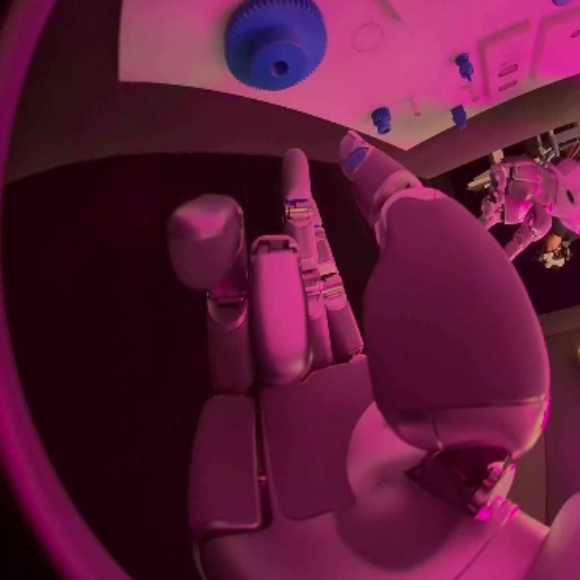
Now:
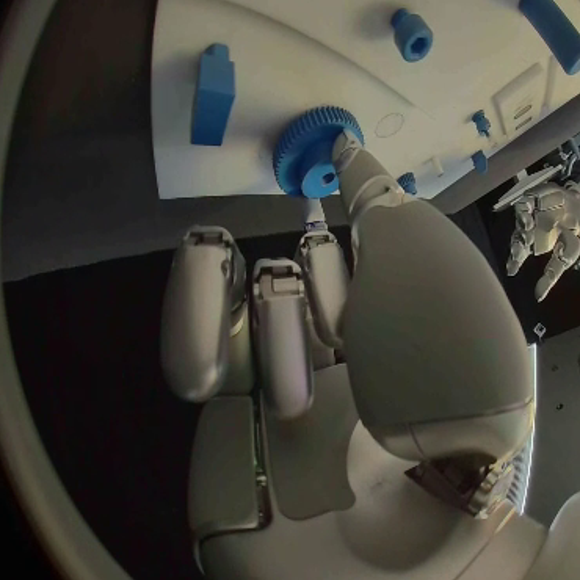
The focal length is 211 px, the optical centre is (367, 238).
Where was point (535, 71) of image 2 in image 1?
[524, 27]
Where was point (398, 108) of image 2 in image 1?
[378, 18]
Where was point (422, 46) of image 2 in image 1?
out of view
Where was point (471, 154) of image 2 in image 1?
[451, 106]
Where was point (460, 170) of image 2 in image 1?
[438, 122]
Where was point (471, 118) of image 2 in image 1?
[454, 59]
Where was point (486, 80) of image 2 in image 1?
[474, 18]
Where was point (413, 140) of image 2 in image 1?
[390, 65]
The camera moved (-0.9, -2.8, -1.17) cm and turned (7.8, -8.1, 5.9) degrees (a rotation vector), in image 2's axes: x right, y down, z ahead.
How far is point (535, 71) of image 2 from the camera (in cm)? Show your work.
Same point in image 1: (524, 27)
Lens distortion: too large to triangulate
Estimated depth ≈ 13.1 cm
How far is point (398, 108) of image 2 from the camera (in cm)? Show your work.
Same point in image 1: (378, 18)
Lens distortion: too large to triangulate
Estimated depth ≈ 13.3 cm
